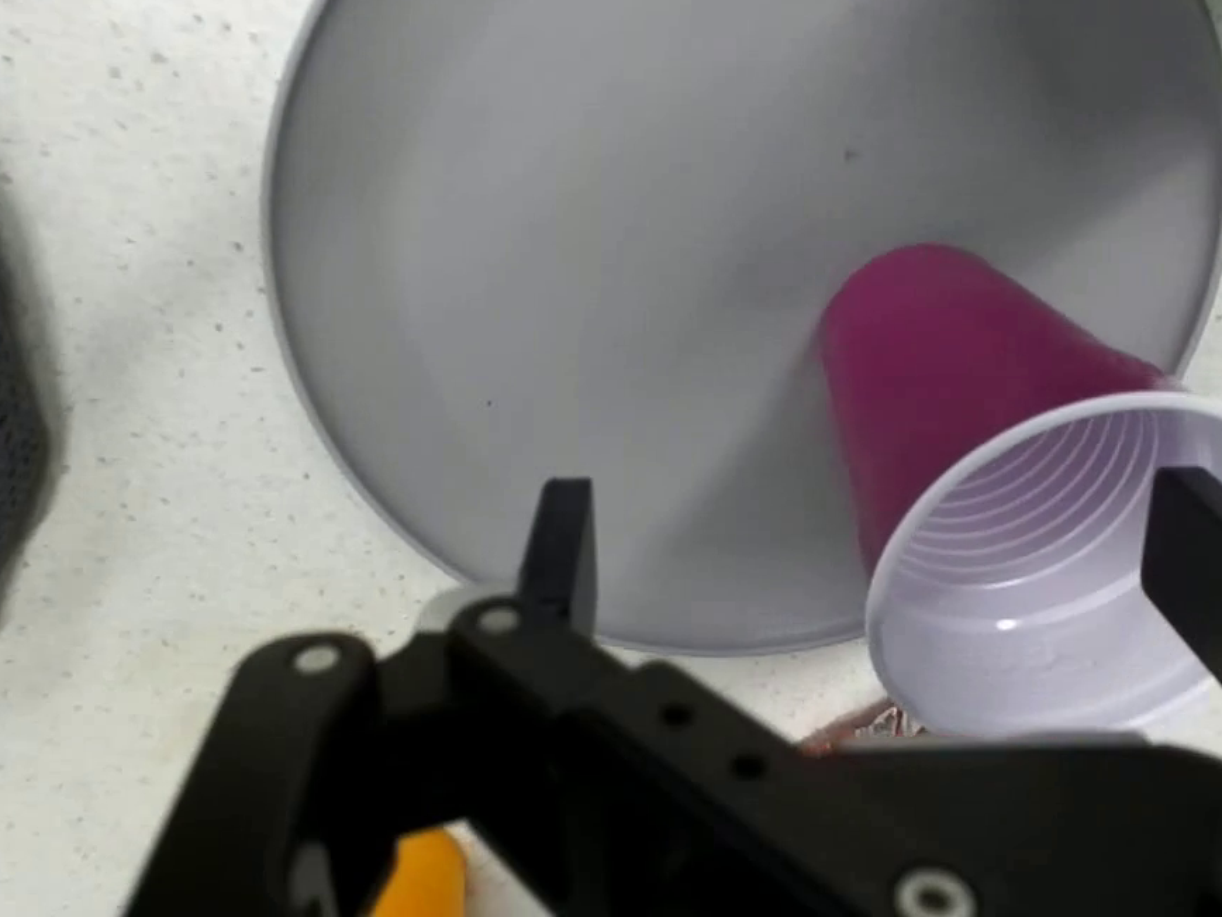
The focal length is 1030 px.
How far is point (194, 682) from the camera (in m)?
0.36
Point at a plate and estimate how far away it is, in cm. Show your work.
Position in the image: (641, 104)
Edges: (272, 278), (1215, 278)
Apparent size = 1215 − 272 = 943 px
Physical size ≈ 26.7 cm
Distance = focal length × physical size ÷ apparent size = 1030 × 26.7 ÷ 943 = 29.2 cm
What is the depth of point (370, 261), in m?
0.29
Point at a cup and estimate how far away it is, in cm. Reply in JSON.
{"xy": [1015, 426], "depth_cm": 19.2}
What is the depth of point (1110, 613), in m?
0.26
